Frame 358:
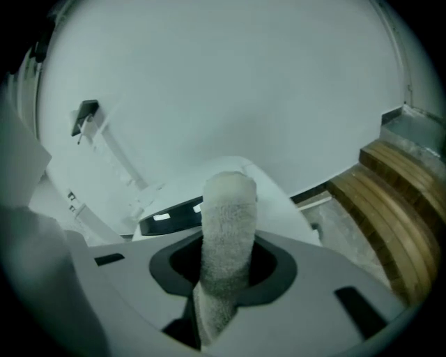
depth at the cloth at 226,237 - 2.8 inches
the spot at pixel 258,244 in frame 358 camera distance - 2.7 inches
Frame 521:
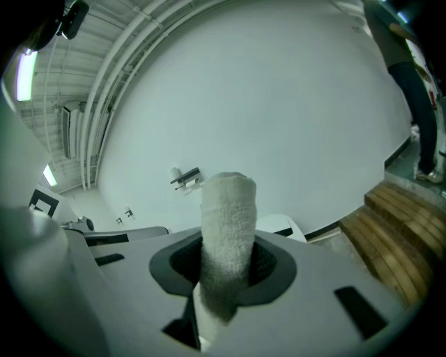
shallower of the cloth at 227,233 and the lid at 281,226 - the cloth
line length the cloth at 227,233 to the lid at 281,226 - 24.6 inches
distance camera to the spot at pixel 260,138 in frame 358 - 15.3 inches
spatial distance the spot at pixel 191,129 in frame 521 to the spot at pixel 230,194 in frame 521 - 33.9 inches
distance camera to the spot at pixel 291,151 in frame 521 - 24.9 inches
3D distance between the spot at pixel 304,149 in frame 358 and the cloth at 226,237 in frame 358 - 20.5 inches
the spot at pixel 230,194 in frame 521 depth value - 3.0 inches
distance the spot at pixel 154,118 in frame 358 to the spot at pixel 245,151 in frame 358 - 15.4 inches
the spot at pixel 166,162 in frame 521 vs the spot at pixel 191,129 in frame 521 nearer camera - the spot at pixel 191,129 in frame 521
